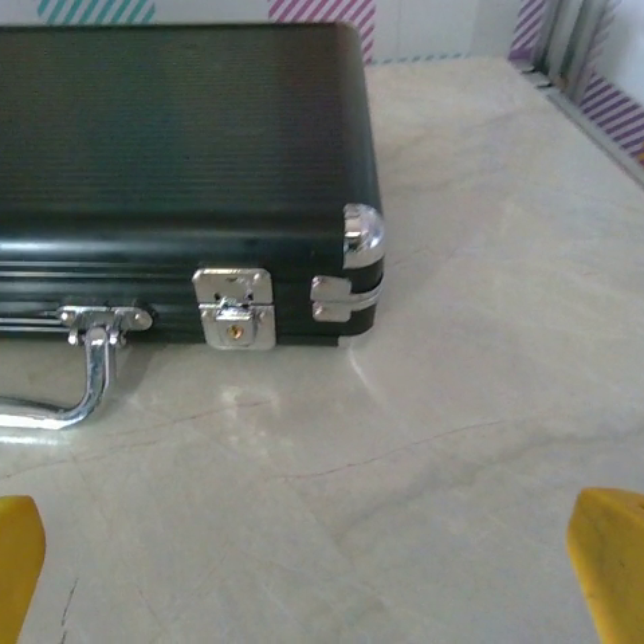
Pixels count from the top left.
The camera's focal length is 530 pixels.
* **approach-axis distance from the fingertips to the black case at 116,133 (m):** 0.162
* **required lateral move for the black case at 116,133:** left
